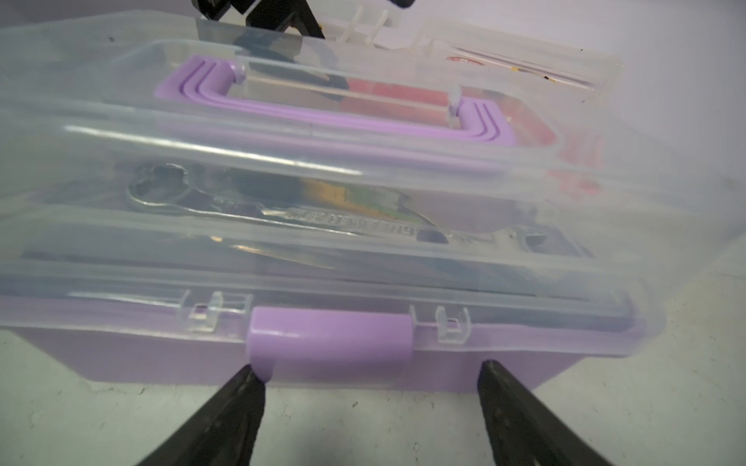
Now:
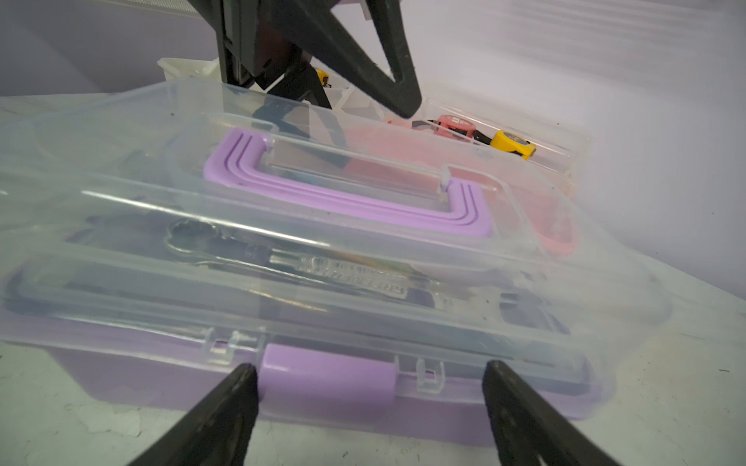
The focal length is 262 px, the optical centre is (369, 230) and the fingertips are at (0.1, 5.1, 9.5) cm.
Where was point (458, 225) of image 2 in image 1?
[476, 141]
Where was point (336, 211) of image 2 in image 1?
[323, 125]
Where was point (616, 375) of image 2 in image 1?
[664, 308]
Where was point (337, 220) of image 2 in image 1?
[326, 141]
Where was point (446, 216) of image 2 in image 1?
[461, 133]
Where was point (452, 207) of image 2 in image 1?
[467, 125]
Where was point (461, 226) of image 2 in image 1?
[480, 141]
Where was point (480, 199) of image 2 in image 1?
[499, 116]
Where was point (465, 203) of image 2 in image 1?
[482, 121]
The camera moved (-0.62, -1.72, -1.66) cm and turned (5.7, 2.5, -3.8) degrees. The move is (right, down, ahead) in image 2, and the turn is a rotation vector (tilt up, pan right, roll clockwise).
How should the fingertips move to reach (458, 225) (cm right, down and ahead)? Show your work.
In image 1: (476, 141)
Lens distortion: small, but non-square pixels can throw off triangulation
Estimated depth ≈ 11.3 cm
Right of the camera = (x − centre x) × depth ÷ focal length = (458 − 369) × 11.3 ÷ 262 = 3.8 cm
Down from the camera = (y − centre y) × depth ÷ focal length = (225 − 230) × 11.3 ÷ 262 = -0.2 cm
Offset = (right, down, depth) − fingertips = (3.8, -0.2, 11.3) − (0.1, 5.1, 9.5) = (3.7, -5.3, 1.8) cm
Would closing now pinch that exact spot? no
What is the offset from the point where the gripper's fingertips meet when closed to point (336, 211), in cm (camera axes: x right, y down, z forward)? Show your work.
In image 1: (323, 125)
Lens distortion: small
Corrected for the turn = (323, 125) rotated by (-5.7, -2.5, 3.8) degrees = (319, 150)
Shift in y = 150 − 211 = -61 px
Pixels from centre = 150 − 230 = -80 px
Depth = (focal length × move down − pixels from centre × move ahead) ÷ shift = (262 × (-1.72) − (-80) × (-1.66)) ÷ (-61) = (-450.64 − 132.8) ÷ (-61) = -583.44 ÷ (-61) = 9.6 cm
Right of the camera = (x − centre x) × depth ÷ focal length = (336 − 369) × 9.6 ÷ 262 = -1.2 cm
Down from the camera = (y − centre y) × depth ÷ focal length = (211 − 230) × 9.6 ÷ 262 = -0.7 cm
Offset = (right, down, depth) − fingertips = (-1.2, -0.7, 9.6) − (0.1, 5.1, 9.5) = (-1.3, -5.8, 0.1) cm
Would closing now pinch that exact spot? no
